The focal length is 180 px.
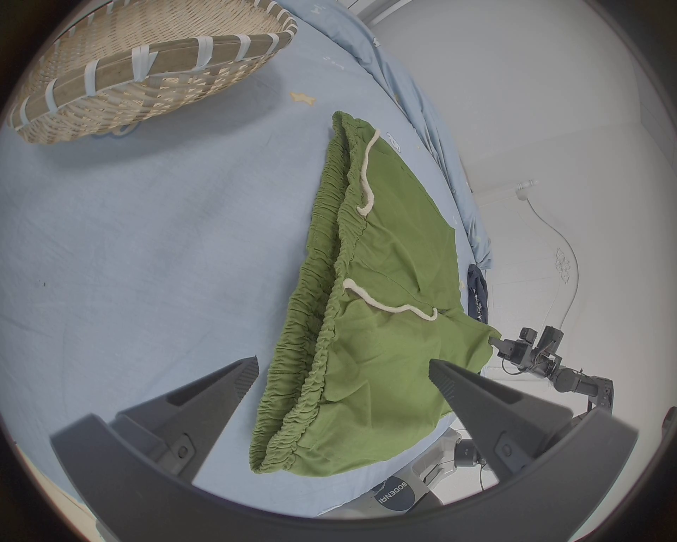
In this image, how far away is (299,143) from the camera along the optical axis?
16.6 cm

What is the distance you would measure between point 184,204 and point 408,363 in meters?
0.28

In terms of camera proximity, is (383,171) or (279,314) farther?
(383,171)

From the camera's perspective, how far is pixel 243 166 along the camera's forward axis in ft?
0.41

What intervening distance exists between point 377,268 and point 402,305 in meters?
0.07

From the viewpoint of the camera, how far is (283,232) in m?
0.14

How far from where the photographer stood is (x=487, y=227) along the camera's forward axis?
116.0cm

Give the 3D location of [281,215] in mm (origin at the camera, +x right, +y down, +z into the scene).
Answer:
(-47, -46, 145)

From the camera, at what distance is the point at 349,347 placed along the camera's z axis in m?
0.16

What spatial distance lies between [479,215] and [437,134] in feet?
1.39

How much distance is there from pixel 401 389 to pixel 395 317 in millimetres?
100

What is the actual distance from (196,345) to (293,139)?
7.92 inches

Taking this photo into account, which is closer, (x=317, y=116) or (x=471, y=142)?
(x=317, y=116)

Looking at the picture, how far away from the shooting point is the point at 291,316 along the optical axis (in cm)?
12.9

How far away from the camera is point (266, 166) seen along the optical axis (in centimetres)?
13.9

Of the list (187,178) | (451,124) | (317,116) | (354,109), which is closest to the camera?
(187,178)

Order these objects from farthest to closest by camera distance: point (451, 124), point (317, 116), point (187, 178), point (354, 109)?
point (451, 124), point (354, 109), point (317, 116), point (187, 178)

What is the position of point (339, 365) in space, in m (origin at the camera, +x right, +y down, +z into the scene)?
(0.000, 0.080, 0.144)

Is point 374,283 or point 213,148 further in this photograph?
point 374,283

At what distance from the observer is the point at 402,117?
0.45 meters

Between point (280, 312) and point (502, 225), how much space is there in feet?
5.30

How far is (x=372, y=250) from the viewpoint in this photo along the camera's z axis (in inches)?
6.91

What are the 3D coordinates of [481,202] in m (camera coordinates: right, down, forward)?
(1.211, -0.579, 1.252)
